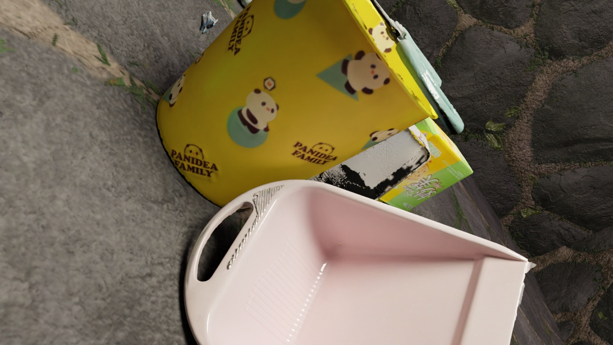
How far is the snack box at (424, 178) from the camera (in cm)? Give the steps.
Opposite edges: (378, 199), (459, 150)
True size ≈ 17.1 cm
Size in the image = √((459 − 378)² + (199 − 150)²) = 95 px
Focal length ≈ 440 px
Distance = focal length × true size ÷ size in the image = 440 × 17.1 ÷ 95 = 79.2 cm
